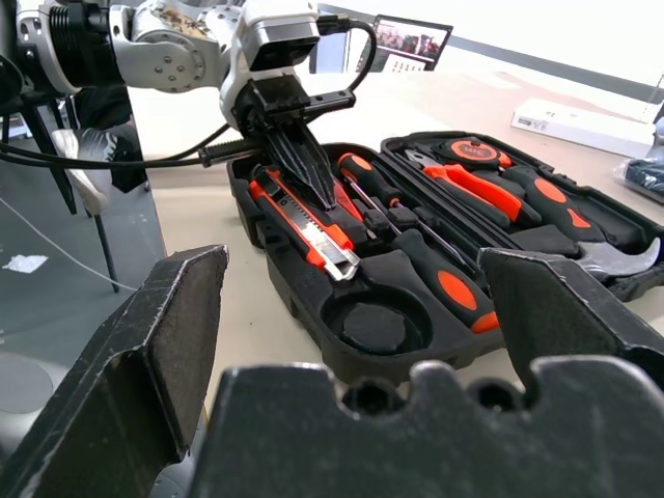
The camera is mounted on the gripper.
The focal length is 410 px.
Query: How far from pixel (536, 131) is pixel (447, 357)? Give it in m. Digits only.
Result: 0.481
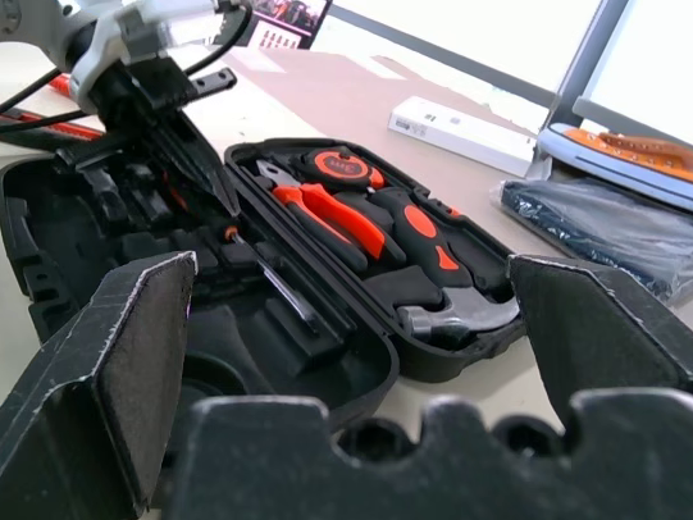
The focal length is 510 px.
Query: How far from pixel (655, 264) is pixel (172, 182)? Give it in m. Digits only.
Result: 0.367
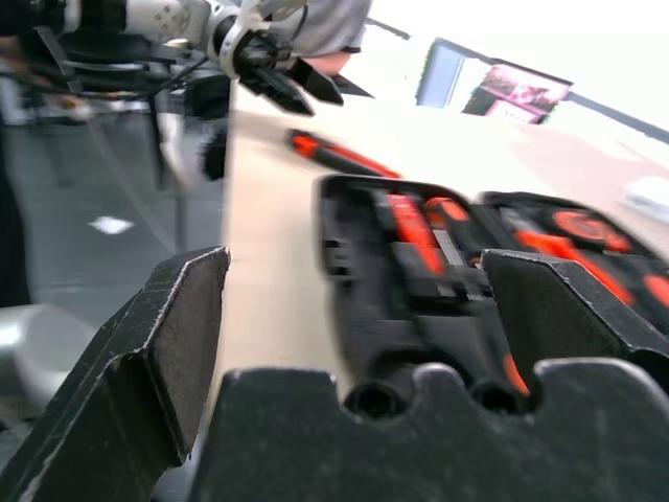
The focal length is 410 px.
Query: How far from pixel (108, 326) is pixel (259, 234)? Give it in m. Digits only.
Result: 0.240
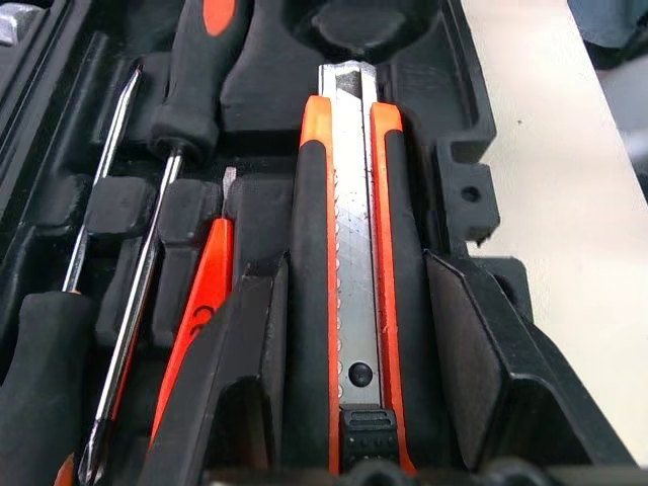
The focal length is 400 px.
Query: How far from pixel (425, 57) is pixel (550, 302)? Give it in m. Digits only.
Result: 0.089
